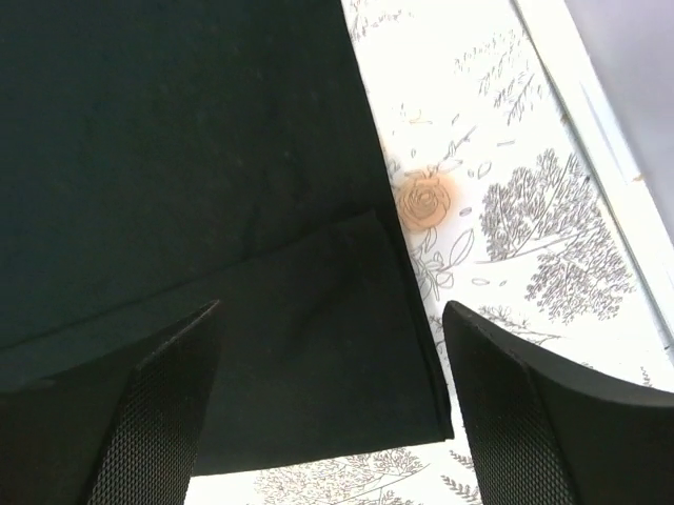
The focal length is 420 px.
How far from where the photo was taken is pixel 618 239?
0.649 ft

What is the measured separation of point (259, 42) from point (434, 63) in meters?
0.09

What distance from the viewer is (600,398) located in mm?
65

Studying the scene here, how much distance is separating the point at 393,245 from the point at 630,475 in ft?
0.53

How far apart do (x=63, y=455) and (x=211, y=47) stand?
0.20m

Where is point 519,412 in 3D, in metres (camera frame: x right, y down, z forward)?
(0.039, 0.034, 0.089)

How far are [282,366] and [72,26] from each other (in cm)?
21.3

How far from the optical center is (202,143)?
217mm

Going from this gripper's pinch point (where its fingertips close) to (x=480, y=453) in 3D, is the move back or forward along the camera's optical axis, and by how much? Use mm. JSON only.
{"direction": "back", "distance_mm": 36}

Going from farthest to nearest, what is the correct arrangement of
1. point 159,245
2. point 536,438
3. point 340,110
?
point 159,245 → point 340,110 → point 536,438

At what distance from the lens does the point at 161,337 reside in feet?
0.35

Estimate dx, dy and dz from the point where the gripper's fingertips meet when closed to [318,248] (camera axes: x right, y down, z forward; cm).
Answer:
(-0.9, -2.4, 7.1)

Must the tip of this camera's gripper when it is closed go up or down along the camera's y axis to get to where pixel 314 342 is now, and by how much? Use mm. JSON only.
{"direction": "down", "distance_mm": 29}

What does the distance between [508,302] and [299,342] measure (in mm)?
114

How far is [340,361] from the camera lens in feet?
0.76

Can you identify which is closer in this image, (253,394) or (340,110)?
(340,110)

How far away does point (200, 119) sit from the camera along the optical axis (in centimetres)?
21.5

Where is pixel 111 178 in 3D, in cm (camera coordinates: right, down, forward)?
(-12.6, -4.4, 22.9)

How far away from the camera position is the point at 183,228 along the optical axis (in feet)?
0.75

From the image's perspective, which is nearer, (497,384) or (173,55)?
(497,384)

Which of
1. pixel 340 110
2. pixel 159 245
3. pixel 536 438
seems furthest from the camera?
pixel 159 245

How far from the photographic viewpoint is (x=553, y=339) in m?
0.21

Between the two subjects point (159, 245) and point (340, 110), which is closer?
point (340, 110)

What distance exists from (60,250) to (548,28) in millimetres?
283

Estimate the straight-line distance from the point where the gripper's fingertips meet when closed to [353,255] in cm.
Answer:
7.3

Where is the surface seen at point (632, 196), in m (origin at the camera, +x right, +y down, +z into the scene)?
(0.139, -0.029, 0.192)

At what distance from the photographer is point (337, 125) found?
0.672 ft
